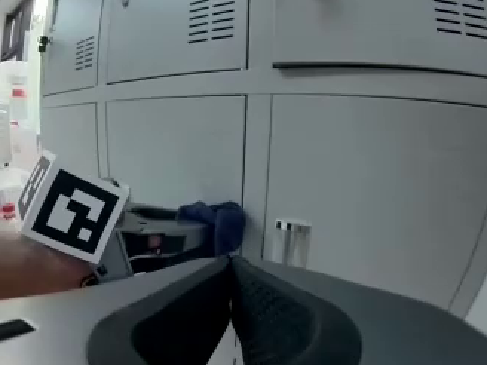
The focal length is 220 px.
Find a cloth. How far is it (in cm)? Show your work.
Pixel: (226, 218)
Edges: (197, 201), (239, 243)
Size in the image = sqrt((239 - 197)^2 + (243 - 201)^2) = 59 px
Actual size: about 7.4 cm
Distance = focal length * actual size / size in the image = 220 * 7.4 / 59 = 27.6 cm
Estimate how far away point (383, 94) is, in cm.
20.1
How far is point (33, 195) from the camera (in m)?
0.134
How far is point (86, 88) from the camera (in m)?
0.387
